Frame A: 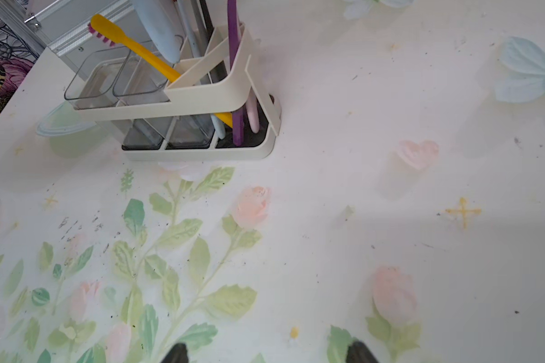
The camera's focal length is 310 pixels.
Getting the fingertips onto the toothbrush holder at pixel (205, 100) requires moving 2 in left, 1 in up and 9 in forward.
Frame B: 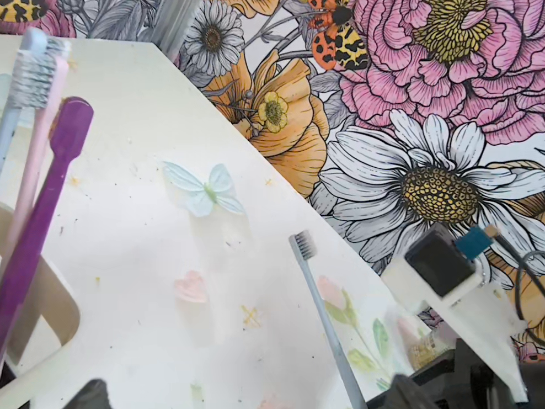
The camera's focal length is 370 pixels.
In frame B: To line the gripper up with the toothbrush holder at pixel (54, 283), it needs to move 4 in left.
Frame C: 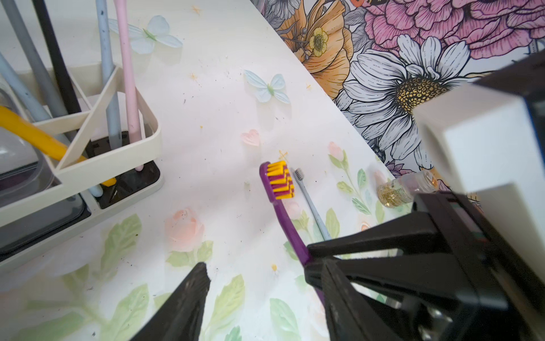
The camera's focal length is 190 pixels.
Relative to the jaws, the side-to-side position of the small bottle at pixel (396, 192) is 10 in right.
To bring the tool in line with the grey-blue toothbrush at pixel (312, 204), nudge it right.
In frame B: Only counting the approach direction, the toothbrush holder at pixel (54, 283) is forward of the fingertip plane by 3 in.
